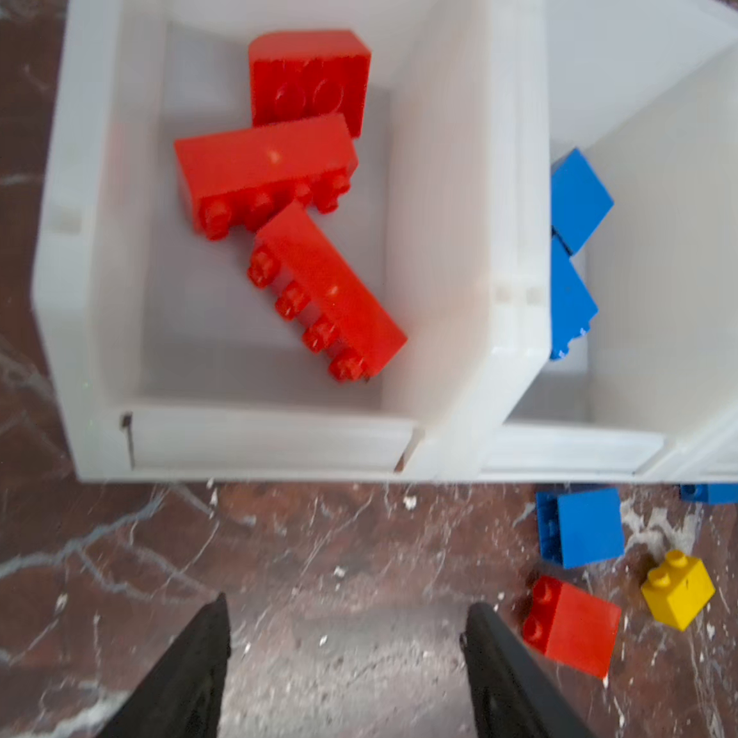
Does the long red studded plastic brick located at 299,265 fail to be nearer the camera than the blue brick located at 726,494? no
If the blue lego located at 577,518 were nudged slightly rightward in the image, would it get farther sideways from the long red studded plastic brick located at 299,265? yes
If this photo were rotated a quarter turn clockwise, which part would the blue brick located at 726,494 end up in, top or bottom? bottom
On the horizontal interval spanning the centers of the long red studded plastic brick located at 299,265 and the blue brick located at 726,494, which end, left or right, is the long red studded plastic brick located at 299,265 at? left
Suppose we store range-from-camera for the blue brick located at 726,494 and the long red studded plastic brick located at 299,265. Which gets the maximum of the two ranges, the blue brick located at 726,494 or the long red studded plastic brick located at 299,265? the blue brick
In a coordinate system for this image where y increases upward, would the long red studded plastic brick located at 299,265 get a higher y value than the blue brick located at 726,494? yes
